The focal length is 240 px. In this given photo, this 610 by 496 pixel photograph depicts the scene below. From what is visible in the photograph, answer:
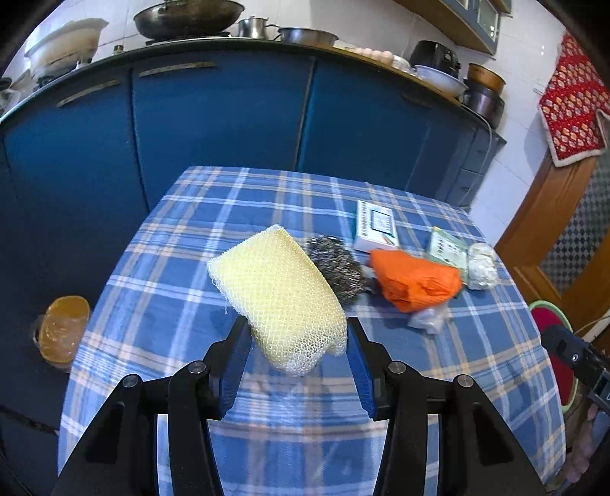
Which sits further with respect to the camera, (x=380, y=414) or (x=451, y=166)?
(x=451, y=166)

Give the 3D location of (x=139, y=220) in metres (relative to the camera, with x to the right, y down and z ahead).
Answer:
(-0.381, -0.095, 0.461)

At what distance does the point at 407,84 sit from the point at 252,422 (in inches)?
30.21

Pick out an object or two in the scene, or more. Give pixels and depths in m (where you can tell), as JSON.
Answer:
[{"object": "pale yellow mesh sponge", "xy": [278, 298]}, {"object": "orange mesh cloth", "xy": [415, 280]}, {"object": "green box", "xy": [446, 246], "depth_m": 0.255}, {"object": "steel wool scourer", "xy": [337, 267], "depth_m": 0.187}, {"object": "orange container", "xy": [63, 327]}, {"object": "clear plastic bag", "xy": [425, 320]}]

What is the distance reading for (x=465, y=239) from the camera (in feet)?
1.076

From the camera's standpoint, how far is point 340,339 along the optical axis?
0.360 ft

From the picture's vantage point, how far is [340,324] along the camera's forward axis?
0.368 feet

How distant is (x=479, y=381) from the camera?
156 millimetres

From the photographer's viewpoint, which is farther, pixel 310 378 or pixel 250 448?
pixel 310 378

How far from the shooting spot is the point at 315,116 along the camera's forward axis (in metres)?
0.475

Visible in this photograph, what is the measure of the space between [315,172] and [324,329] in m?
0.555

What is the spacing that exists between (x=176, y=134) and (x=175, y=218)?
0.257 meters

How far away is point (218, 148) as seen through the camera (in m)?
0.446

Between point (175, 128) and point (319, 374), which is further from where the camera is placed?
point (175, 128)

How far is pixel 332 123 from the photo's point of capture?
0.506 m

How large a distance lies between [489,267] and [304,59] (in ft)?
1.652

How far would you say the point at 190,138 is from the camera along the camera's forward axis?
15.74 inches

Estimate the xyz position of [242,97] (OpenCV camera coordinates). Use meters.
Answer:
(-0.116, -0.329, 0.384)
